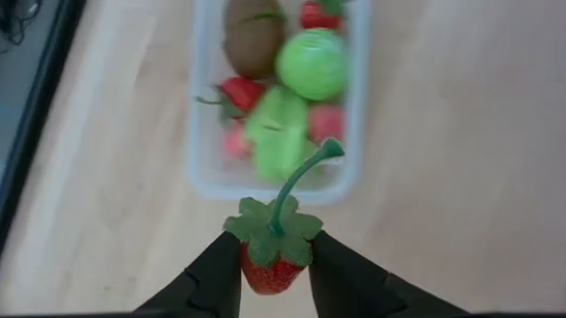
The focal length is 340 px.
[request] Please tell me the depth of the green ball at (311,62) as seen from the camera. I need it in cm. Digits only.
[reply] 21.9
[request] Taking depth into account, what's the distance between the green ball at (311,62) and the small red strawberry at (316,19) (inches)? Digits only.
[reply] 1.6
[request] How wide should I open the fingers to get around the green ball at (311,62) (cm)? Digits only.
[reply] 4.7
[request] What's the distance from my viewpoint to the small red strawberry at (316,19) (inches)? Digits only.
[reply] 9.3
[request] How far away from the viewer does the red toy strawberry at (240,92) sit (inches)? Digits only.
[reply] 9.9
